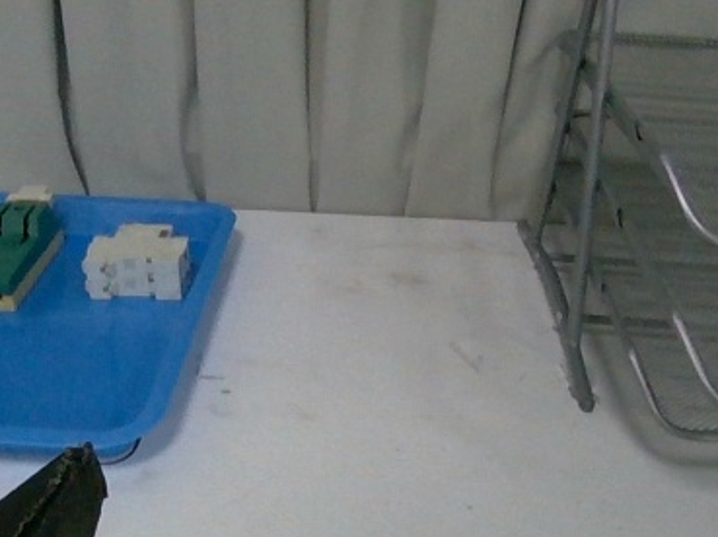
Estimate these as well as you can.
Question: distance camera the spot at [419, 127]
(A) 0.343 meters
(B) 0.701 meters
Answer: B

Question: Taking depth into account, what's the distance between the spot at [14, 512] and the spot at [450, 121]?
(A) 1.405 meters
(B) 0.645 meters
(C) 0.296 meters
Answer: B

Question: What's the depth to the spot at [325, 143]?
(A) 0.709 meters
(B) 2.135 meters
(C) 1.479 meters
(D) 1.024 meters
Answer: A

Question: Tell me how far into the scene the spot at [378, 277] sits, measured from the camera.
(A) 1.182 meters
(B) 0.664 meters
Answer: B

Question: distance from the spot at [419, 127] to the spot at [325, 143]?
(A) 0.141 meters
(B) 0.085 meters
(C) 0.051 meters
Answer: B

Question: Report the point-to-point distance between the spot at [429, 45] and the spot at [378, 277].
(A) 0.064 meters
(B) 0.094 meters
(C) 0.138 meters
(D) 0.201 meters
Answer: D

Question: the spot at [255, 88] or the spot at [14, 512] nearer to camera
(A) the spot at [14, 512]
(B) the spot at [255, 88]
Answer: A

